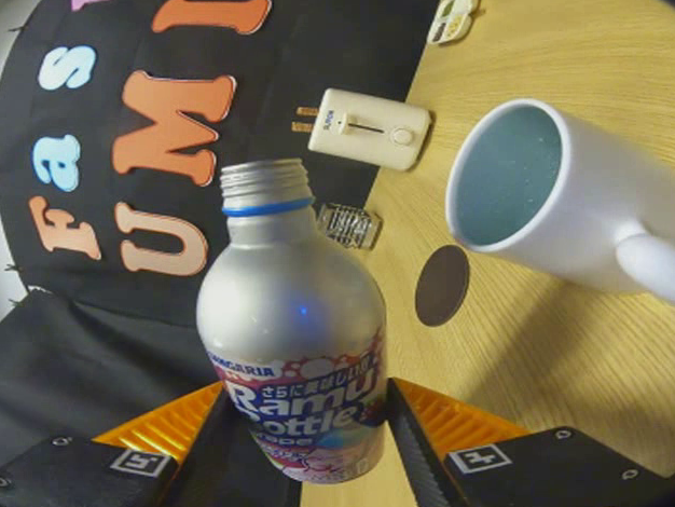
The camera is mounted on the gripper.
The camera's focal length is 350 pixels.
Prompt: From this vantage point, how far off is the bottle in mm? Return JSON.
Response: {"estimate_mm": 100}

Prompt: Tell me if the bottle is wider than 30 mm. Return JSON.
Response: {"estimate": true}

